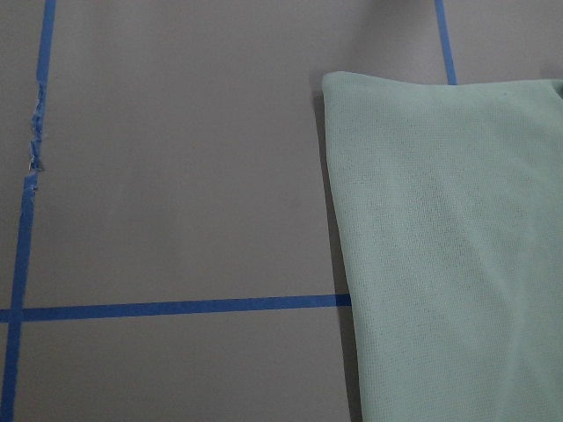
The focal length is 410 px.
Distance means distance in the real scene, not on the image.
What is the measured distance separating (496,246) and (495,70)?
19.4 centimetres

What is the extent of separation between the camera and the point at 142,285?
33.1cm

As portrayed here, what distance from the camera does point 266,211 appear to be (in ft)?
1.186

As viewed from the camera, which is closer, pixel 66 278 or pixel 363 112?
pixel 66 278

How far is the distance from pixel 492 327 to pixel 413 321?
2.90 inches

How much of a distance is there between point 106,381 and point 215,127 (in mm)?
229

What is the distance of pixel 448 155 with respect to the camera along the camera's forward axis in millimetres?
402

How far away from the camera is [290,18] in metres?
0.417

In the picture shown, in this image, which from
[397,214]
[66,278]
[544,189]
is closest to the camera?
[66,278]

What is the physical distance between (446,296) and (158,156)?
0.283 metres

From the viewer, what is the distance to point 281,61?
1.321 ft

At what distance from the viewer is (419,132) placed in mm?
404

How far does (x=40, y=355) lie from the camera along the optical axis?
1.010 ft

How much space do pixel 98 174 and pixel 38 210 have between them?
55 millimetres

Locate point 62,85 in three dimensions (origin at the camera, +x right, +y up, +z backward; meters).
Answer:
(-0.196, 0.114, -0.365)

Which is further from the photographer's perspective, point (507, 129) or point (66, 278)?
point (507, 129)

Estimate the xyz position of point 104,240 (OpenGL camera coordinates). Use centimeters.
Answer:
(-14.6, -2.2, -33.6)

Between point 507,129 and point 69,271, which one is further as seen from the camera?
point 507,129

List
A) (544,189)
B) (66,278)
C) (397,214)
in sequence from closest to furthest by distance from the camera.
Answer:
(66,278) → (397,214) → (544,189)

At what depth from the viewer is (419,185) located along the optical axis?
0.389m

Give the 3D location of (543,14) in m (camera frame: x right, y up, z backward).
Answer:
(0.301, 0.230, -0.468)

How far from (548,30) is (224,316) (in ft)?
1.559

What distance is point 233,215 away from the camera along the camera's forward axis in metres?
0.357
